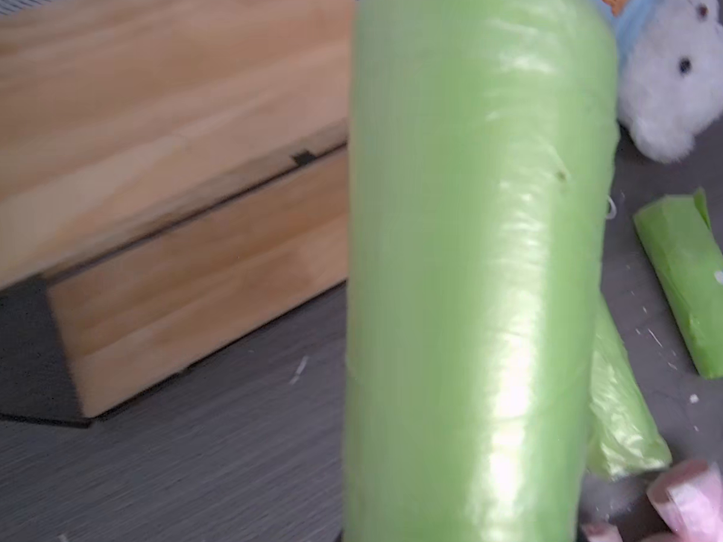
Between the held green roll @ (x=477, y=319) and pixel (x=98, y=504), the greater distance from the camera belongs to pixel (x=98, y=504).
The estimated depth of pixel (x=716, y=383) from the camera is 28.8cm.
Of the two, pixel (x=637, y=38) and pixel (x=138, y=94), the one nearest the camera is pixel (x=138, y=94).
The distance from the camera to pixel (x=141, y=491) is 33.3cm.
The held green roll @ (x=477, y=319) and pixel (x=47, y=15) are 30.8cm apart.
